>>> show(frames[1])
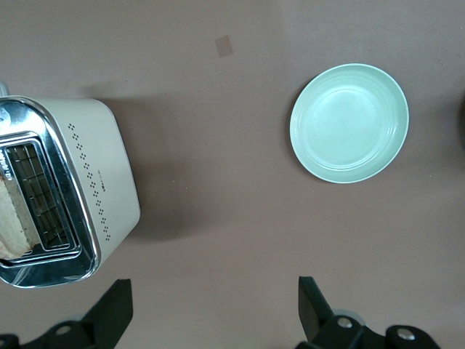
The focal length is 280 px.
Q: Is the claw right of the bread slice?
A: yes
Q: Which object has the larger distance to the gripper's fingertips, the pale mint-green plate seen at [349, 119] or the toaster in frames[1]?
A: the pale mint-green plate
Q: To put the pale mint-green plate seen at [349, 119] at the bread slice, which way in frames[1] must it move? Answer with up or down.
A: down
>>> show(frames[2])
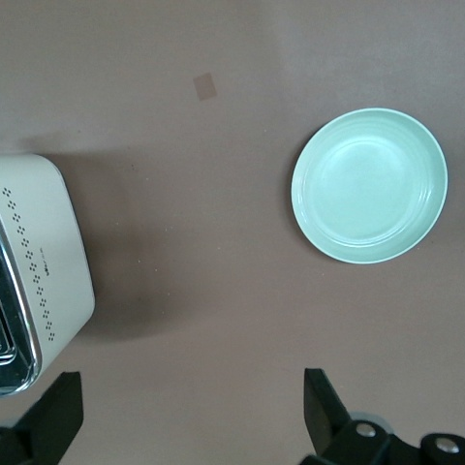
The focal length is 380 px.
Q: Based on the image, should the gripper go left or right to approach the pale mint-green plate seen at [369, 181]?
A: right
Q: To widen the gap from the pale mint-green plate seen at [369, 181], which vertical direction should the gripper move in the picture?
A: down
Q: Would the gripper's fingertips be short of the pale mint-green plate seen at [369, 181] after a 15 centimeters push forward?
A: yes
